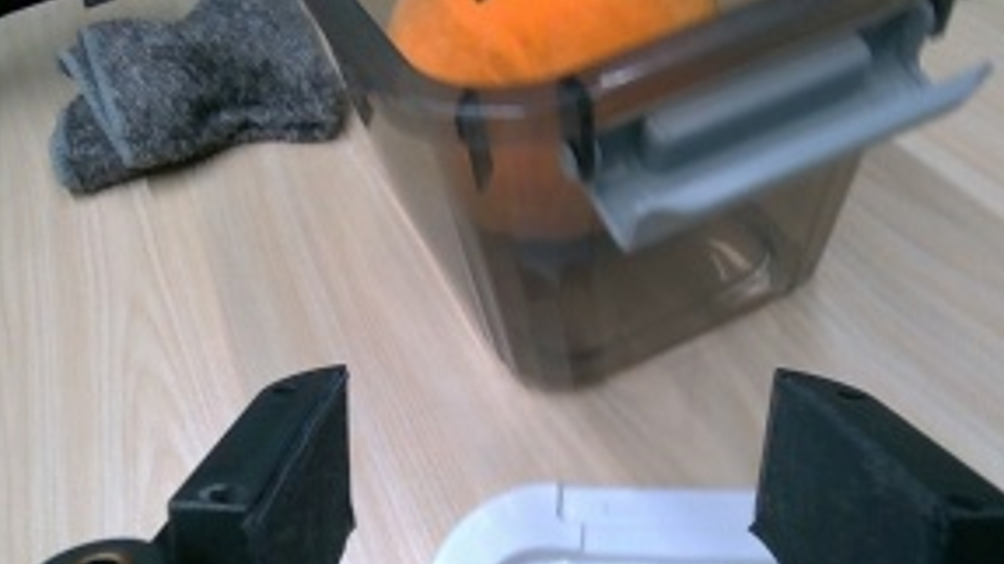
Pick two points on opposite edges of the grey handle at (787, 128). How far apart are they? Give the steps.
True size ~ 2.6 cm
Opposite edges: (759, 64), (806, 169)
Apparent size = sqrt((806 - 759)**2 + (169 - 64)**2) = 115 px
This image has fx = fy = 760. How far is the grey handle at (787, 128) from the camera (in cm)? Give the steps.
Distance = focal length * true size / apparent size = 760 * 2.6 / 115 = 17.2 cm
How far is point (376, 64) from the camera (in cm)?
17.1
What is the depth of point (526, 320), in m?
0.234
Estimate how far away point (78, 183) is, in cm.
37.7
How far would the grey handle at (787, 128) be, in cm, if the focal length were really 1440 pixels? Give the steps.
Distance = focal length * true size / apparent size = 1440 * 2.6 / 115 = 32.6 cm
